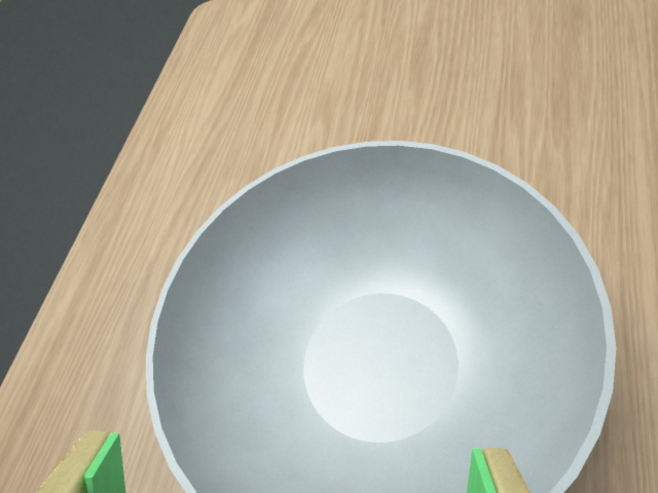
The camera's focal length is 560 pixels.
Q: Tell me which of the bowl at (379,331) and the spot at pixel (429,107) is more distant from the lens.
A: The spot at pixel (429,107).
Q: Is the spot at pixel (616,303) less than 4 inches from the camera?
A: No.
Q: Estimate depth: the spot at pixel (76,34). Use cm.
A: Around 47.2 centimeters.
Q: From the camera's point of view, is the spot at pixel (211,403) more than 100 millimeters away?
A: Yes.
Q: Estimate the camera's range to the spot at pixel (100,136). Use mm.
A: Around 397 millimeters.
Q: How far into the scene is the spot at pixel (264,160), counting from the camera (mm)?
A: Around 351 millimeters.
